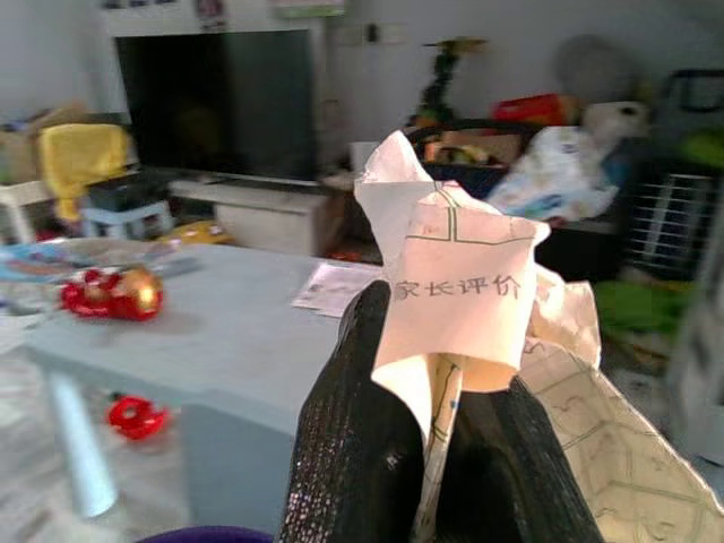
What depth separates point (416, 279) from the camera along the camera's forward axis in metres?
0.068

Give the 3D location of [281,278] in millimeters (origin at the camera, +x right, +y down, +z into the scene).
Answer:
(-183, 26, 1032)

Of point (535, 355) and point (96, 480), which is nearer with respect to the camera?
point (535, 355)

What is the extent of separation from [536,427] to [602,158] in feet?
3.981

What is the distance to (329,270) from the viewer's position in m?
1.061

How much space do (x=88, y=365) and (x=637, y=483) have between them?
2.918 ft

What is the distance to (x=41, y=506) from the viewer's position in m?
1.041

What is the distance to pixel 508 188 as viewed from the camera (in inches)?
45.57

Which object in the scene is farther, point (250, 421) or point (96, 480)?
point (96, 480)

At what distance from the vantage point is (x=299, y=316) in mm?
894

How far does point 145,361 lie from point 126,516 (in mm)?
470

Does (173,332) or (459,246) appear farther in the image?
(173,332)

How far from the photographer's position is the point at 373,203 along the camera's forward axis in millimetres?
109

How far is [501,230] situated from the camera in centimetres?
7.1

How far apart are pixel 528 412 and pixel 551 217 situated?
1.148 metres

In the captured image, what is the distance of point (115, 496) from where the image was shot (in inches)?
40.94

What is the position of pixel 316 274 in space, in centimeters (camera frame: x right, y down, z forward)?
(-10.6, 1.6, 104.4)

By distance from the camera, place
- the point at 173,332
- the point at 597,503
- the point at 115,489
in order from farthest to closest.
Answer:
the point at 115,489
the point at 173,332
the point at 597,503

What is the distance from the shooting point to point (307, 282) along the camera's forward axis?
101.4 centimetres

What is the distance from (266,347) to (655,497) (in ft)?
2.512

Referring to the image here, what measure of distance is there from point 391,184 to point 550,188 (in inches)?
42.76

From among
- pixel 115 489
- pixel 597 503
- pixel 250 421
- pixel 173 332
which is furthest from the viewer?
pixel 115 489

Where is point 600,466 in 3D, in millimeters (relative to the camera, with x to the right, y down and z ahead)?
(49, 41, 95)
